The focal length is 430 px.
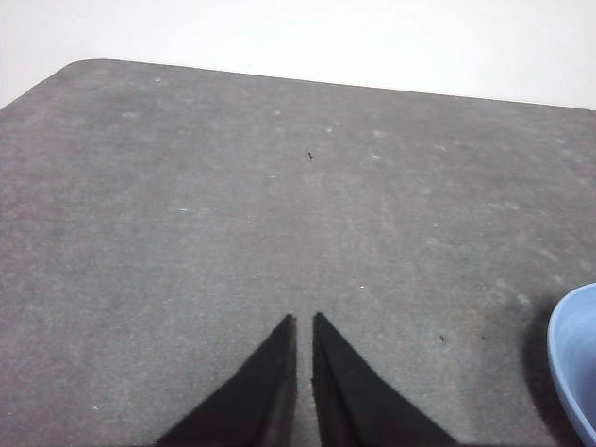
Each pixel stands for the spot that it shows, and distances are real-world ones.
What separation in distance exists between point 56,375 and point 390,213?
0.281m

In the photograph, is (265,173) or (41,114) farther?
(41,114)

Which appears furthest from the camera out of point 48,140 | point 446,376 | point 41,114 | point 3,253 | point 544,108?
point 544,108

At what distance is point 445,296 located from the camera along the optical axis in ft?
1.001

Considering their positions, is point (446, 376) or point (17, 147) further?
point (17, 147)

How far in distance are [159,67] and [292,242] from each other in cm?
46.9

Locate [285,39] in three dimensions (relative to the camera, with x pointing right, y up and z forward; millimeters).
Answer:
(-19, 283, 660)

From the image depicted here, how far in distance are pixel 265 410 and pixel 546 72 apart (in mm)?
802

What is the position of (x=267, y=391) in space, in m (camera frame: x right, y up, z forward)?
(-0.006, -0.032, 0.082)

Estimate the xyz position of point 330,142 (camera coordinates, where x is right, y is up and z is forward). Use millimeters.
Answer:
(38, 95, 503)

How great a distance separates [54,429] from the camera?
0.202m

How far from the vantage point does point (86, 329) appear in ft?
0.822

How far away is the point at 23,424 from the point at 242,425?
0.187m

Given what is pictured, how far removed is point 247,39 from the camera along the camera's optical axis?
2.160ft

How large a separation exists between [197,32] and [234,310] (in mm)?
522

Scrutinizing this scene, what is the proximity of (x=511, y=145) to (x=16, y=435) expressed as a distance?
58.1cm

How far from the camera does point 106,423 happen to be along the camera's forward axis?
20.7 cm

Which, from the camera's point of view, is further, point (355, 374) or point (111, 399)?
point (111, 399)

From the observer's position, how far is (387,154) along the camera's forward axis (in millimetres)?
496

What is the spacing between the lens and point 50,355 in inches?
9.21

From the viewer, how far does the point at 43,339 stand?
242 millimetres

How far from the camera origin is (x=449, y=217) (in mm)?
395

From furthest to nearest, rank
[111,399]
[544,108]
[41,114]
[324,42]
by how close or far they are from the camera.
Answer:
[544,108], [324,42], [41,114], [111,399]
